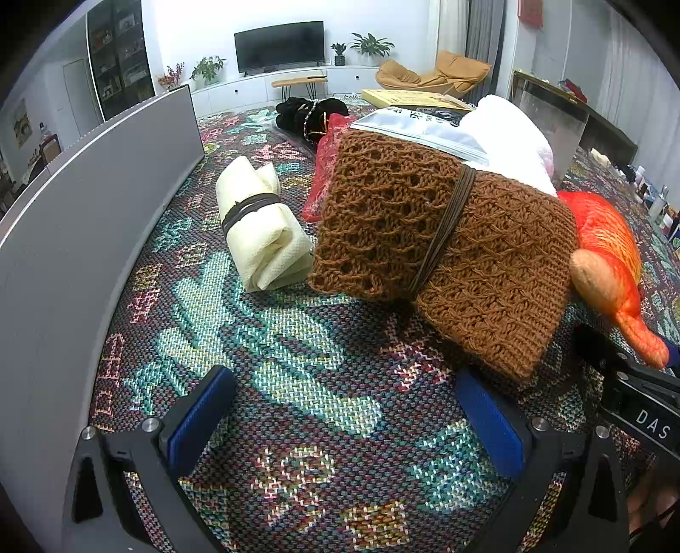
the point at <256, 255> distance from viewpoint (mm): 118
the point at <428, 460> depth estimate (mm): 87
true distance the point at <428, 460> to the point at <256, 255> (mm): 118
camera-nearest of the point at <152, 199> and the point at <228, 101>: point at <152, 199>
